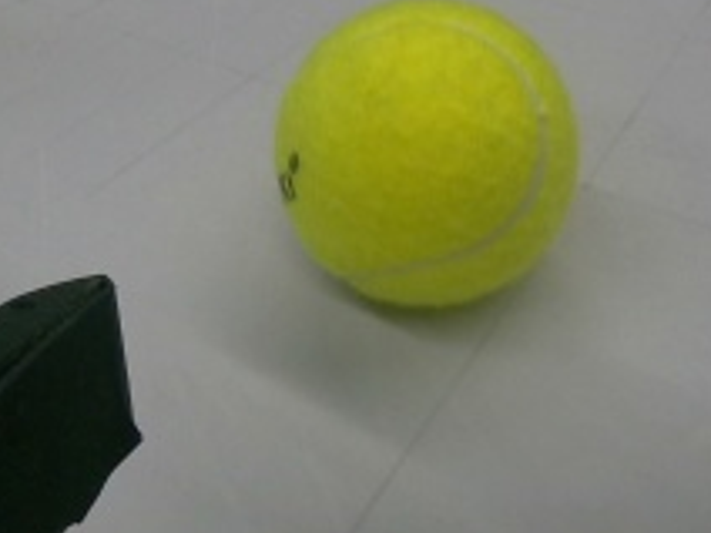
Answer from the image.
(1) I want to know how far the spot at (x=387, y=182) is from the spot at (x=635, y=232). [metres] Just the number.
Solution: 0.088
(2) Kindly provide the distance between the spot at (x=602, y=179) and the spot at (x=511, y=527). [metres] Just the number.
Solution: 0.111
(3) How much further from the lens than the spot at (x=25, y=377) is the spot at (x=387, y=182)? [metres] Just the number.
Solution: 0.063
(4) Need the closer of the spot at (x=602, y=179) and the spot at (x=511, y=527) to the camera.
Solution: spot at (x=511, y=527)
